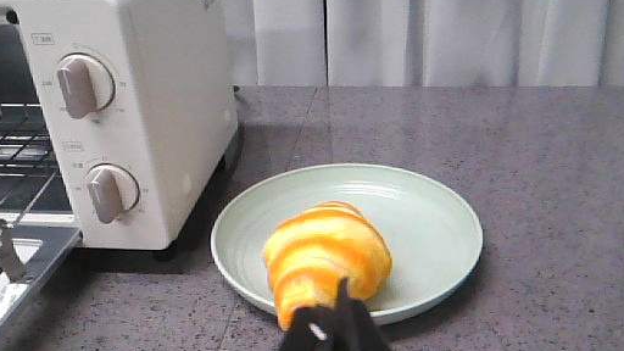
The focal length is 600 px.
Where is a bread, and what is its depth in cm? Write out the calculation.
Location: (328, 243)
Endpoints: (269, 279), (381, 237)
Size in the image = √((381 − 269)² + (279 − 237)²) = 120 px
Actual size ≈ 7.4 cm
Depth = focal length × actual size ÷ size in the image = 600 × 7.4 ÷ 120 = 37.0 cm
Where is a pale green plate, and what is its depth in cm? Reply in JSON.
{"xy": [428, 227], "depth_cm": 46.7}
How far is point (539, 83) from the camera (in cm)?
73.7
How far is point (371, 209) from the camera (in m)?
0.497
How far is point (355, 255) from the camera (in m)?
0.362
